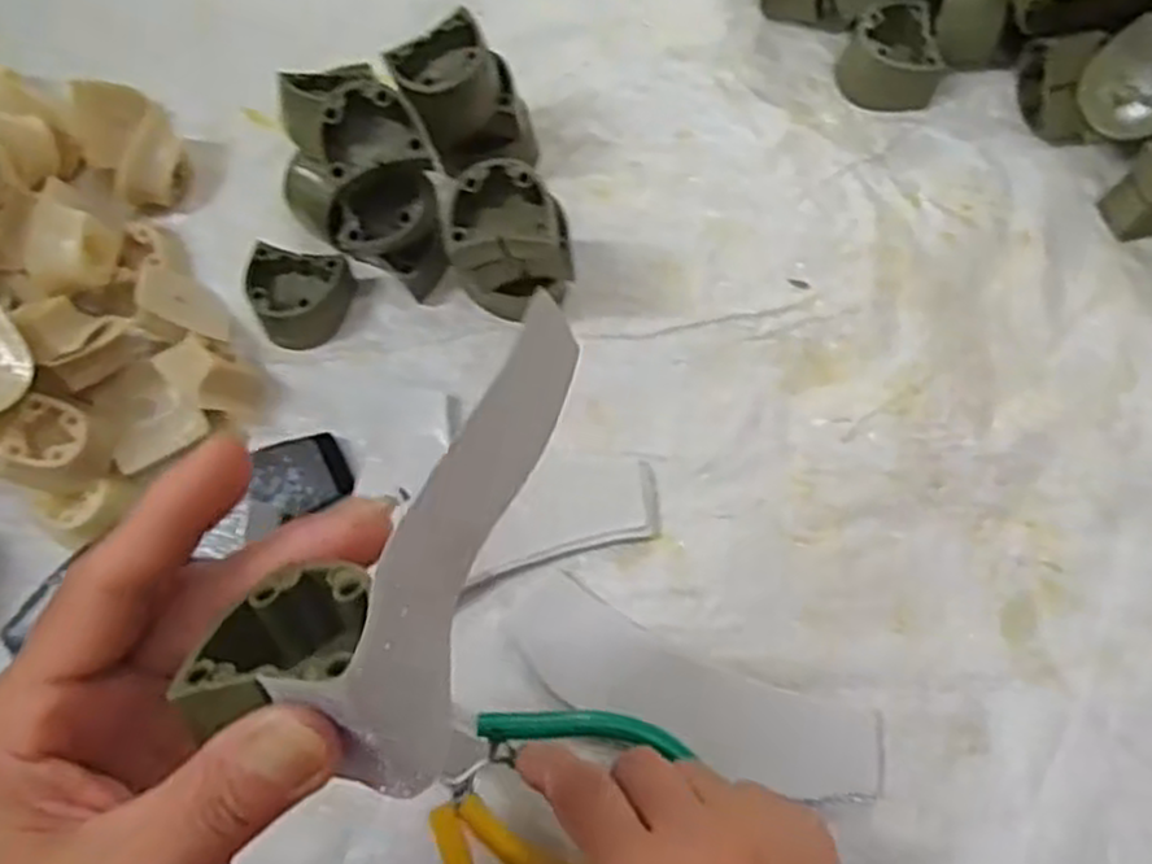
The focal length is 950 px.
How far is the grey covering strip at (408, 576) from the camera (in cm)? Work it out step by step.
Edge pixels: (559, 306), (273, 702)
Real span ≈ 12.3 cm
Span in pixels = √((559 − 273)² + (702 − 306)²) = 488 px
Distance = focal length × real span ÷ span in pixels = 950 × 12.3 ÷ 488 = 23.9 cm
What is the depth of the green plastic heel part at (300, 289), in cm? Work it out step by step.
Edge pixels: (243, 285), (357, 285)
Real span ≈ 5.5 cm
Span in pixels = 357 − 243 = 114 px
Distance = focal length × real span ÷ span in pixels = 950 × 5.5 ÷ 114 = 45.8 cm
